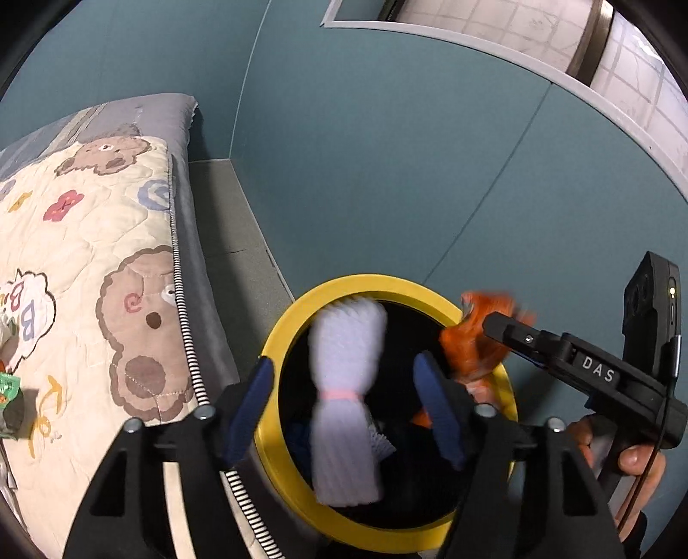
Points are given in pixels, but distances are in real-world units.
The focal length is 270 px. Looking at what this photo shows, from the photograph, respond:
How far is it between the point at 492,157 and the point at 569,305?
0.220 meters

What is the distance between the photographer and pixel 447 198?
366 millimetres

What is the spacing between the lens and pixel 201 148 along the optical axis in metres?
1.257

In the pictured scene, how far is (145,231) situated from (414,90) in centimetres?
46.6

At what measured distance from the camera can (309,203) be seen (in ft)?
2.323

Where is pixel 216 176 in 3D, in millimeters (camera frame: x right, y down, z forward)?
(-721, -661, 1271)

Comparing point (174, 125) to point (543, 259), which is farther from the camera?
point (174, 125)

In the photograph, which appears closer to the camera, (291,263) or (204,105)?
(291,263)

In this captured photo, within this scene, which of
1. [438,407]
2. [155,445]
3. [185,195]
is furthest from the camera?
[185,195]

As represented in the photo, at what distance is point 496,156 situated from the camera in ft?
0.921

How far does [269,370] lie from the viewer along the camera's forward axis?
4.18 inches

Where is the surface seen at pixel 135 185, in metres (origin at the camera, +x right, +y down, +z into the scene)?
(-0.323, -0.167, 0.288)

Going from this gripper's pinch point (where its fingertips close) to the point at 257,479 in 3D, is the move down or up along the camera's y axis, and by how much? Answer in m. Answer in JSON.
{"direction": "down", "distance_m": 0.108}

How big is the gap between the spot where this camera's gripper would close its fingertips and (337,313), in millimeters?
122

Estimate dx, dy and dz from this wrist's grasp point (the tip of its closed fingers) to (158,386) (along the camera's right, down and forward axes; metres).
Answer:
(-0.146, 0.039, 0.031)

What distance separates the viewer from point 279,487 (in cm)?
13.0

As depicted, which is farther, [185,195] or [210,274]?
[210,274]

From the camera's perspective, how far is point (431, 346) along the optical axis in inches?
12.29

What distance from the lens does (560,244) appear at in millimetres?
240

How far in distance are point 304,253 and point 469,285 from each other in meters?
0.527

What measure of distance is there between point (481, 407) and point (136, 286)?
11.41 inches

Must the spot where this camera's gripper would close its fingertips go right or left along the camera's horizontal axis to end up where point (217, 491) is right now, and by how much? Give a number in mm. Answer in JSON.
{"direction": "left", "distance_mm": 29}

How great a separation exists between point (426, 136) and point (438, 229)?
159mm

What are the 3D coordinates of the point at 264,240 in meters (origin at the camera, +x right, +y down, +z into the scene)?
(-0.334, -0.218, 1.057)

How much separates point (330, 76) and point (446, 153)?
42.4 cm

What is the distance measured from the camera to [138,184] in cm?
29.2

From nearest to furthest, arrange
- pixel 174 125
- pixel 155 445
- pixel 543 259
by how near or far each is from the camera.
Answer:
1. pixel 155 445
2. pixel 543 259
3. pixel 174 125
